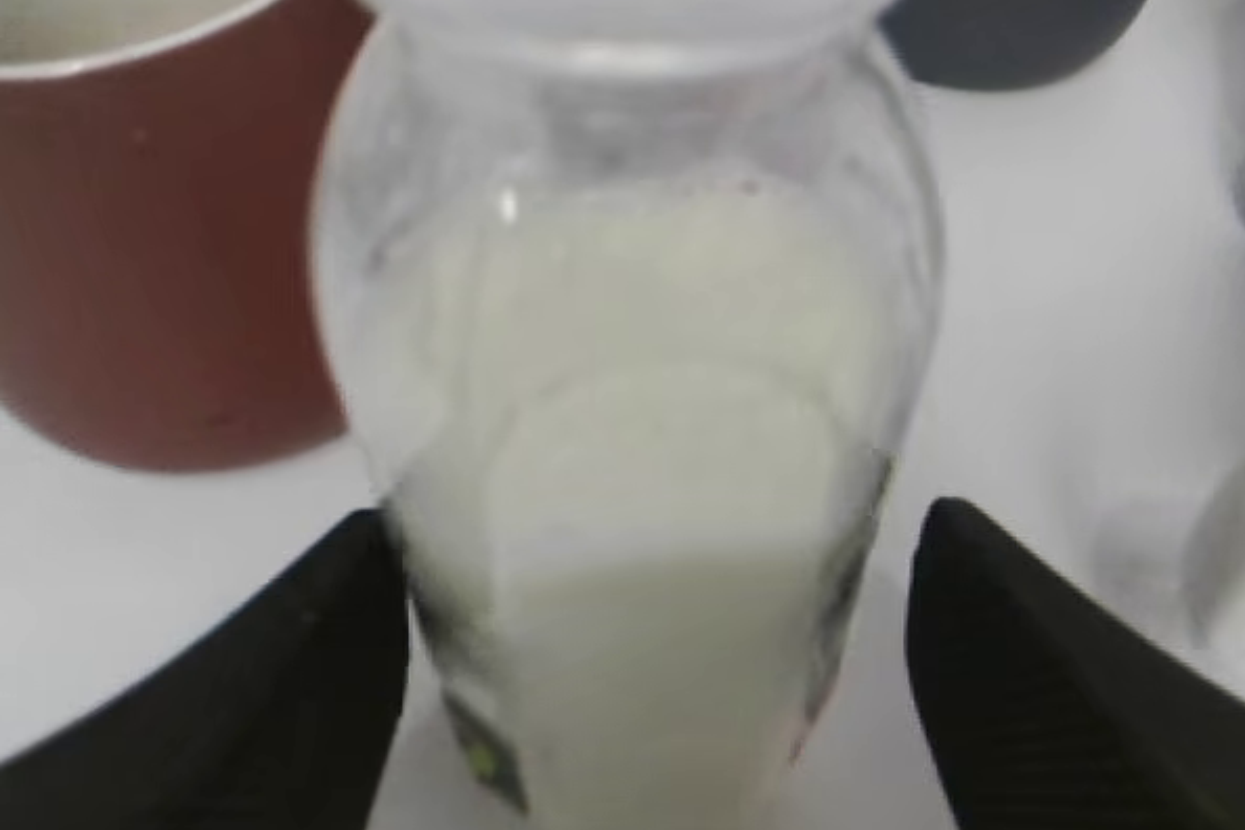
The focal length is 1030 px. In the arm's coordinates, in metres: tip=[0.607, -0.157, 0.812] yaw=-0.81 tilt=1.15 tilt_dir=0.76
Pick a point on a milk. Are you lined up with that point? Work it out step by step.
Milk: at (629, 520)
Where the gripper would land, going straight down: (662, 741)
Error right in the image ~ -0.004 m
Error up in the image ~ -0.013 m (measured in the arm's xy plane; from this camera angle, the point appears above the landing spot)
Image right, in the arm's axes = (cos(yaw), sin(yaw)) = (cos(-0.81), sin(-0.81)) = (0.689, -0.724)
Image up, in the arm's axes = (-sin(yaw), cos(yaw)) = (0.724, 0.689)
Move = error right * image right + error up * image up = -0.004 * (0.689, -0.724) + (-0.013) * (0.724, 0.689) = (-0.012, -0.006) m
Goal = tip + move = (0.607, -0.157) + (-0.012, -0.006) = (0.595, -0.163) m
Length of the move = sqrt((-0.012)**2 + (-0.006)**2) = 0.013 m
Lined up (within 0.02 m)? 0.013 < 0.02, so yes
